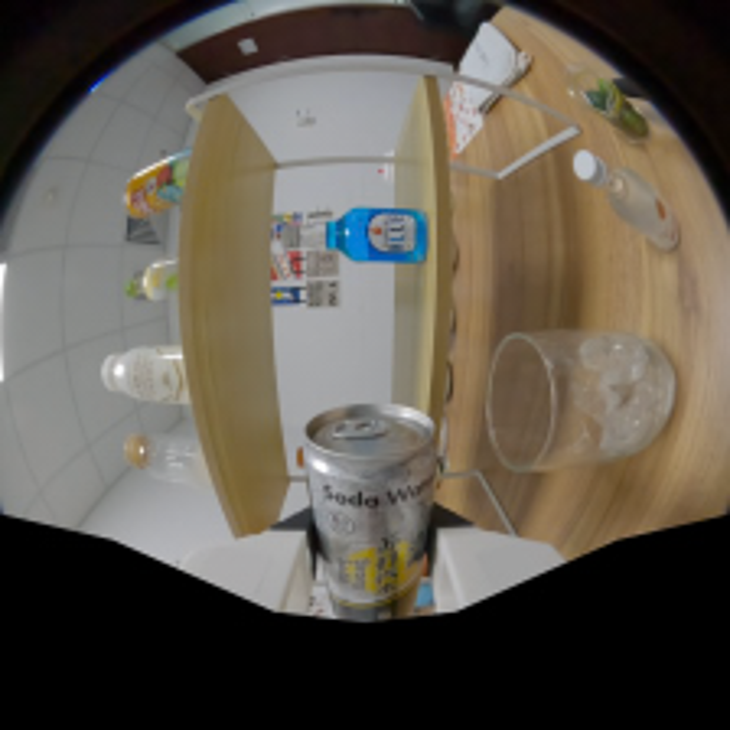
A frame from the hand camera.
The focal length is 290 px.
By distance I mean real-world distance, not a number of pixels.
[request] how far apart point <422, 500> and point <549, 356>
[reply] 2.8 inches
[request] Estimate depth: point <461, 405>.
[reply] 21.7 inches
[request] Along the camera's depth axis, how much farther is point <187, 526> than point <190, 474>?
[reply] 32.6 inches
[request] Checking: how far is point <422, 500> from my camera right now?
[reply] 3.7 inches
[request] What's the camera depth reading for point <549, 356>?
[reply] 3.5 inches
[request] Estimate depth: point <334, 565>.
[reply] 3.9 inches
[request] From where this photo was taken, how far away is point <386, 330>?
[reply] 79.3 inches
